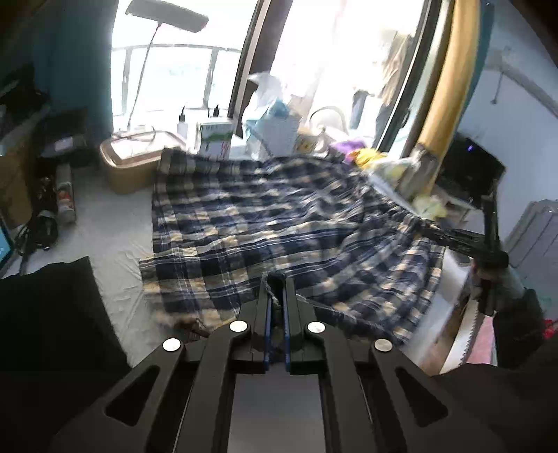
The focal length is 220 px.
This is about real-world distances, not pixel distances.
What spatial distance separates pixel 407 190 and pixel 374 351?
0.621 m

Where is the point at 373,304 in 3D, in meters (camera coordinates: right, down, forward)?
(0.120, 0.092, 0.236)

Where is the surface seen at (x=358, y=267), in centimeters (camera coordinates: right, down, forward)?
(11.7, 5.4, 29.0)

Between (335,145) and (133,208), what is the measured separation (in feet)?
2.017

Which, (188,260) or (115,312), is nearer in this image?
(115,312)

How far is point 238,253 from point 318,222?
140 mm

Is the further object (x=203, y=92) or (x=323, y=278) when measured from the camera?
(x=203, y=92)

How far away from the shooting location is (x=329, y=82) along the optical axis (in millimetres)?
1832

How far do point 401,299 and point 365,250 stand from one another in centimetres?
10.3

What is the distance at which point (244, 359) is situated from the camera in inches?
2.45

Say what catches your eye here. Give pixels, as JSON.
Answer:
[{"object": "dark blue curtain", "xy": [80, 70]}]

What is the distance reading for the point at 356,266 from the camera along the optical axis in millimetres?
292

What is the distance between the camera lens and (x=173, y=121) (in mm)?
381

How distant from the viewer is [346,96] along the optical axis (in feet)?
5.978

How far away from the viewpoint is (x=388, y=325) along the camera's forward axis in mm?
212

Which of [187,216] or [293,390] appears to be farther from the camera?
[187,216]

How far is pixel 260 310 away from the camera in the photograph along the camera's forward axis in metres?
0.088

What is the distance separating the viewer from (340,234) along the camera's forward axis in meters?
0.331
